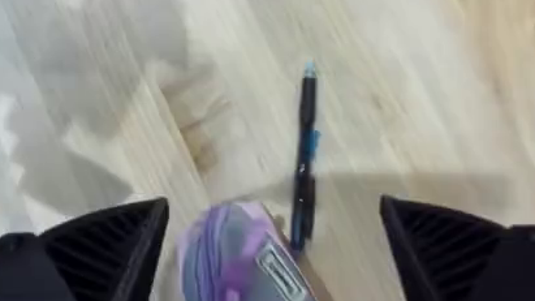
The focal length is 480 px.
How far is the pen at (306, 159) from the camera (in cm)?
36.2
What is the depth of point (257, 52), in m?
0.367
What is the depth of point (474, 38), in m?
0.354
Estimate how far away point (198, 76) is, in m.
0.371
